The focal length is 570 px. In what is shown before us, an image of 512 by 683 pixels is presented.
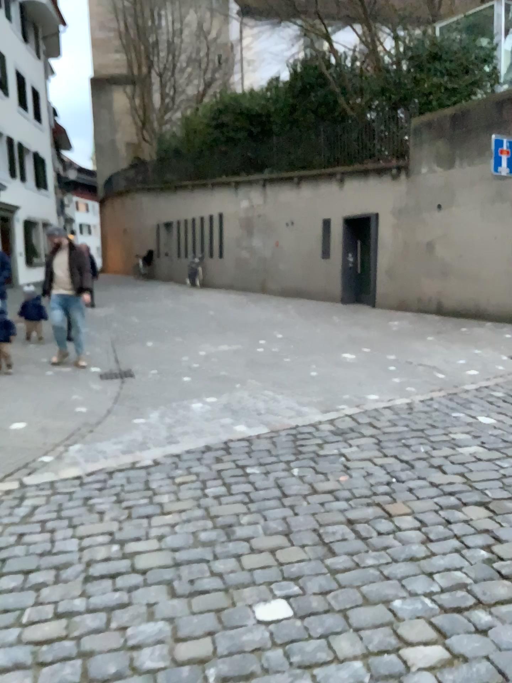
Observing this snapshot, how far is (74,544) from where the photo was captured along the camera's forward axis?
2.67 m

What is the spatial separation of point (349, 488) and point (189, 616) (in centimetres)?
133

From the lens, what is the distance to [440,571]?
2.32m

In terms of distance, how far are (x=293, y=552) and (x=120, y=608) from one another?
2.53ft

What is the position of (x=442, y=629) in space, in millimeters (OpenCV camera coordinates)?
(646, 1017, 1962)

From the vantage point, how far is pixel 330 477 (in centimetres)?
333

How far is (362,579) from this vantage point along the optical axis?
7.50ft

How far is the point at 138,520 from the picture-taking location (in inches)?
114

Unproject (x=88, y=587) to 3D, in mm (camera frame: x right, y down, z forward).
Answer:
(-678, 1027, 2316)

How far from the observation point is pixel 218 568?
242cm

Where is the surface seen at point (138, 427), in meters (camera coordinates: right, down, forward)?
(-0.90, 0.72, 4.41)

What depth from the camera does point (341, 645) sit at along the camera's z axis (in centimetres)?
190

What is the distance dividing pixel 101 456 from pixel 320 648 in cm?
233

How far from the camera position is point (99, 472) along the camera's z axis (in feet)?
11.7

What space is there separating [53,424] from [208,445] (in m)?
1.38

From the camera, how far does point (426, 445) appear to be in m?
3.77
